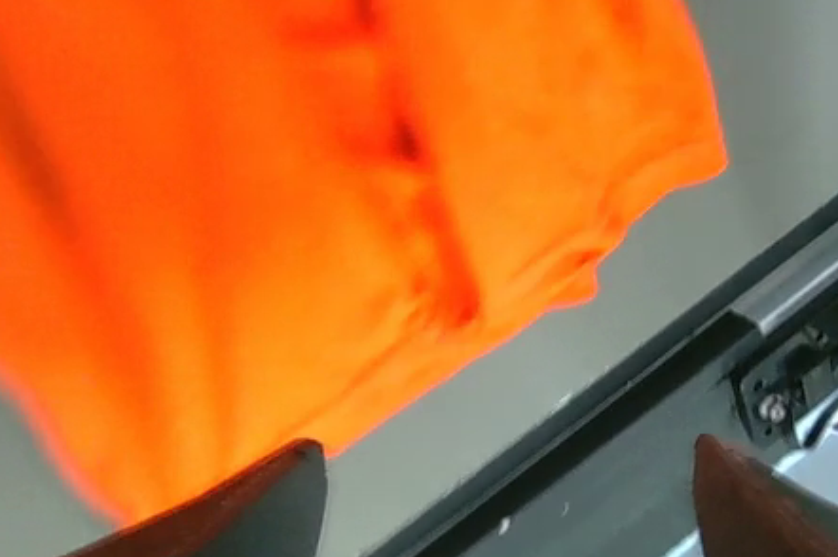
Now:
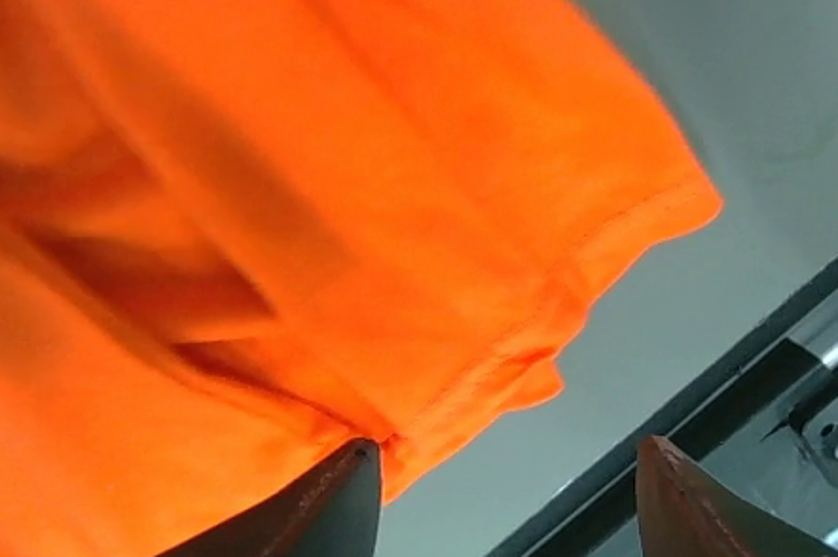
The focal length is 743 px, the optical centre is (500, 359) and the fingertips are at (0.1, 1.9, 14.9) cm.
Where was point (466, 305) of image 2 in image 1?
[553, 199]
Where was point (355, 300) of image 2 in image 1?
[483, 175]
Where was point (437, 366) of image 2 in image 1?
[525, 245]
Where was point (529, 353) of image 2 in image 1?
[586, 251]
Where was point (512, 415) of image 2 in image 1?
[552, 315]
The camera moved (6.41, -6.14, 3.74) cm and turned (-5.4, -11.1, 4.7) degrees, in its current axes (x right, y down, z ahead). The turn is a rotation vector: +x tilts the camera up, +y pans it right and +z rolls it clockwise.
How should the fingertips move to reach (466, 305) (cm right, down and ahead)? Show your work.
In image 1: (553, 199)
Lens distortion: small
Corrected for the turn = (553, 199) rotated by (5.4, 11.1, -4.7) degrees = (688, 107)
Shift in x = 688 − 466 = 222 px
Pixels from centre = 688 − 500 = 188 px
Depth = (focal length × move right − pixels from centre × move ahead) / shift = (743 × 6.41 − 188 × 3.74) / 222 = (4762.63 − 703.12) / 222 = 4059.51 / 222 = 18.3 cm
Right of the camera = (x − centre x) × depth / focal length = (466 − 500) × 18.3 / 743 = -0.8 cm
Down from the camera = (y − centre y) × depth / focal length = (305 − 359) × 18.3 / 743 = -1.3 cm
Offset = (right, down, depth) − fingertips = (-0.8, -1.3, 18.3) − (0.1, 1.9, 14.9) = (-0.9, -3.2, 3.4) cm
Would the fingertips close on that exact spot? no
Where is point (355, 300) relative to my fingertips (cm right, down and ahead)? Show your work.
In image 1: (483, 175)
Lens distortion: small
Corrected for the turn = (483, 175) rotated by (5.4, 11.1, -4.7) degrees = (611, 92)
Shift in x = 611 − 355 = 256 px
Pixels from centre = 611 − 500 = 111 px
Depth = (focal length × move right − pixels from centre × move ahead) / shift = (743 × 6.41 − 111 × 3.74) / 256 = (4762.63 − 415.14) / 256 = 4347.49 / 256 = 17.0 cm
Right of the camera = (x − centre x) × depth / focal length = (355 − 500) × 17.0 / 743 = -3.3 cm
Down from the camera = (y − centre y) × depth / focal length = (300 − 359) × 17.0 / 743 = -1.3 cm
Offset = (right, down, depth) − fingertips = (-3.3, -1.3, 17.0) − (0.1, 1.9, 14.9) = (-3.4, -3.2, 2.1) cm
Would the fingertips close on that exact spot? no
